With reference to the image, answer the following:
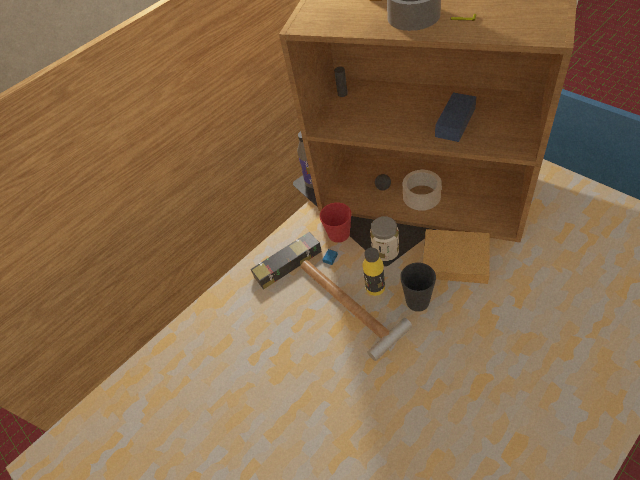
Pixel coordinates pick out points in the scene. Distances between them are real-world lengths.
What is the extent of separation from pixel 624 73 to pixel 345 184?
6.880 ft

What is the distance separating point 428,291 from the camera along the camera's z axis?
105.0cm

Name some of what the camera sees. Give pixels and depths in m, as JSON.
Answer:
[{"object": "box", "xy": [458, 255], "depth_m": 1.158}, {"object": "jar", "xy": [385, 237], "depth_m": 1.143}]

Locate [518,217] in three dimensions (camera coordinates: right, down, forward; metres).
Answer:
(0.477, -0.054, 1.225)

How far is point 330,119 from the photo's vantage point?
3.818ft

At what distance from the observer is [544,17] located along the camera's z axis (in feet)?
2.821

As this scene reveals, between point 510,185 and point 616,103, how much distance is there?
166.2 centimetres

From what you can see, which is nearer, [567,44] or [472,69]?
[567,44]

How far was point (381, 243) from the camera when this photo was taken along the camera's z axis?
1.158 m

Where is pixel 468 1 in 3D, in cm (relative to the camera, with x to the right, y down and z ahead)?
(26.9, -43.3, 92.4)

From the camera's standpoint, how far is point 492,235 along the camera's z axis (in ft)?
3.957

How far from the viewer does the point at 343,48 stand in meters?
1.186

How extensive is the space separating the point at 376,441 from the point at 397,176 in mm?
687

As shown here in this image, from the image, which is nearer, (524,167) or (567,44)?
(567,44)

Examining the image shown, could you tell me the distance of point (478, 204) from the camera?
126.7 cm

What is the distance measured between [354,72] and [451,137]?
31.8cm

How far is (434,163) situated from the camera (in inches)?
54.09
